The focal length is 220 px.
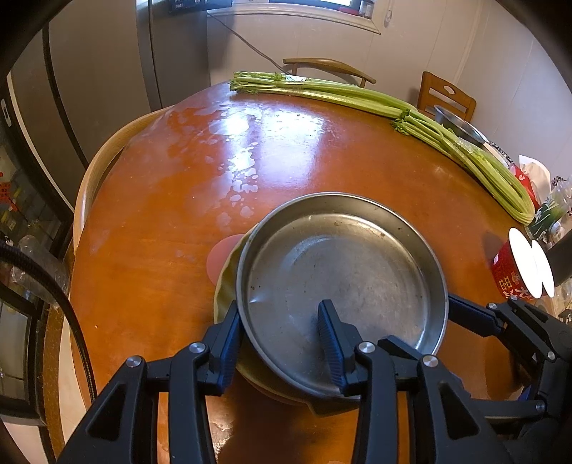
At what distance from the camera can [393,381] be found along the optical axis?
0.186 feet

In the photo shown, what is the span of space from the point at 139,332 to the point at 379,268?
0.188 m

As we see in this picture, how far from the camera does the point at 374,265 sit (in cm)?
14.7

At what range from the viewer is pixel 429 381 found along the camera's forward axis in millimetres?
53

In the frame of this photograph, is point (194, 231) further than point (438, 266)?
Yes

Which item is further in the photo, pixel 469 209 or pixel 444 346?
pixel 469 209

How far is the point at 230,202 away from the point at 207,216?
0.087ft

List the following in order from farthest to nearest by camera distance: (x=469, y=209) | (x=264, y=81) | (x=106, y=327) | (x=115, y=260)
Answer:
(x=264, y=81)
(x=469, y=209)
(x=115, y=260)
(x=106, y=327)

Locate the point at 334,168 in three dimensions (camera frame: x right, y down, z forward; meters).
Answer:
(0.062, -0.100, 0.252)

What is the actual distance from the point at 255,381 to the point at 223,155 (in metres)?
0.242

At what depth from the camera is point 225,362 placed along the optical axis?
7.5 centimetres

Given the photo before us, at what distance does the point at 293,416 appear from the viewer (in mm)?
119

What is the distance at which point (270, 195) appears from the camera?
0.217m

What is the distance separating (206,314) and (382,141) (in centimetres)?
36.0

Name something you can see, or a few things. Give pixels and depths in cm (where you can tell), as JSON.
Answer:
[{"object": "orange-brown round table", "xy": [186, 200], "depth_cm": 20.5}, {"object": "pink plate", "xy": [220, 257]}, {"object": "small metal bowl", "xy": [458, 123]}, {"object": "round metal pan", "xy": [343, 282], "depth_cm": 14.0}, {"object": "red paper cup", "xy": [508, 275]}, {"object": "pale yellow plate", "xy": [227, 282], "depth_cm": 12.5}]

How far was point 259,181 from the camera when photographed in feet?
0.744

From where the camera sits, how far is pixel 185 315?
0.489 ft

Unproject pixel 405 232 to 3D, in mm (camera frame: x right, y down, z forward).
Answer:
(92, -13, 148)
